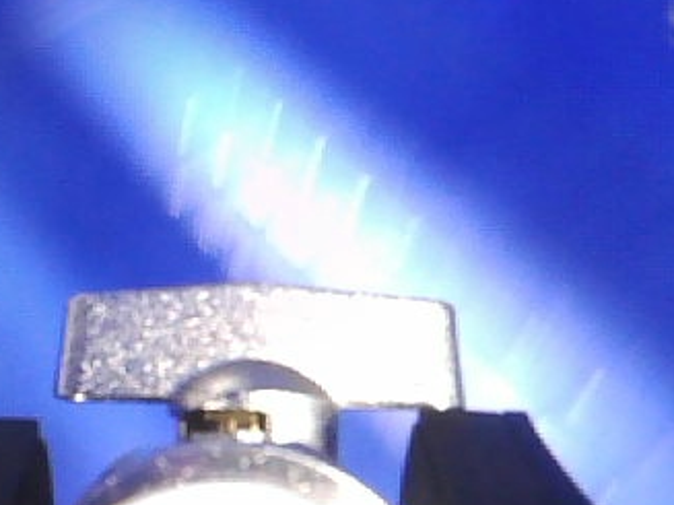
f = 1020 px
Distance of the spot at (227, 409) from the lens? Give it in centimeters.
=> about 10.5 cm
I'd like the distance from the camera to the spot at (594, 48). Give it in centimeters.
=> about 33.8 cm
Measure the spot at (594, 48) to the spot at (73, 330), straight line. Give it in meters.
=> about 0.259 m
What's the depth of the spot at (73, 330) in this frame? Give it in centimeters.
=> about 11.8 cm
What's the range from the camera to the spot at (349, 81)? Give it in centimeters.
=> about 37.9 cm
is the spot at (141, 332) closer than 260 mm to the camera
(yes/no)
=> yes
